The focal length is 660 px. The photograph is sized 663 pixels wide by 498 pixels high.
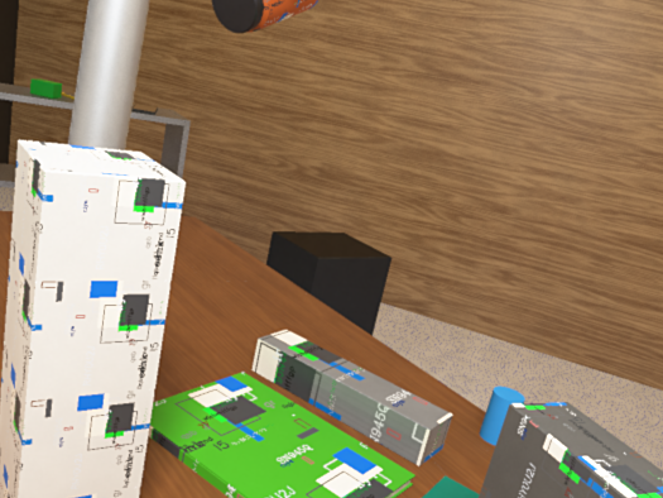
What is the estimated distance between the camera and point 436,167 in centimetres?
294.1

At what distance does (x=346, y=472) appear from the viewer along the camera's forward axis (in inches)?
19.77

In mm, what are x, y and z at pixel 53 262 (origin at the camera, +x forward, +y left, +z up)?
(318, 137, -7)

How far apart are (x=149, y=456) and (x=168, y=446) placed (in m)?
0.02

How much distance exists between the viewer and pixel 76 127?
53.9cm

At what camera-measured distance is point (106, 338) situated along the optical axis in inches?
13.66

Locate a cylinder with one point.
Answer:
(498,412)

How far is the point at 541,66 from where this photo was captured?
2739 millimetres

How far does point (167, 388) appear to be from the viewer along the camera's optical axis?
0.58 metres

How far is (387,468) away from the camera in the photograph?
520mm

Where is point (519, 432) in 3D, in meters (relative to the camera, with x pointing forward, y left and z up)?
(0.290, -0.082, -0.081)

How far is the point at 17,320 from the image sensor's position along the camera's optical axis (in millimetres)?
354

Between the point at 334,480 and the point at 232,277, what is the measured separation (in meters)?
0.46

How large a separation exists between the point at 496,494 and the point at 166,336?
1.489 ft

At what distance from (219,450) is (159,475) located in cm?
4.9
